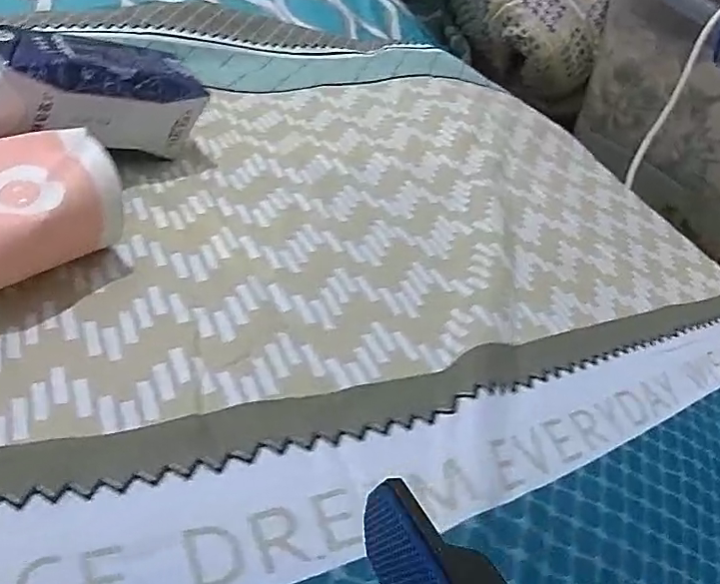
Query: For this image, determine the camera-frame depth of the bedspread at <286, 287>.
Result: 25.1 centimetres
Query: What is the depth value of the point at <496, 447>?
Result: 21.2 centimetres
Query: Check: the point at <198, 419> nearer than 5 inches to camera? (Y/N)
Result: N
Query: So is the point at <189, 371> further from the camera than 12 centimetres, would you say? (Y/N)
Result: Y
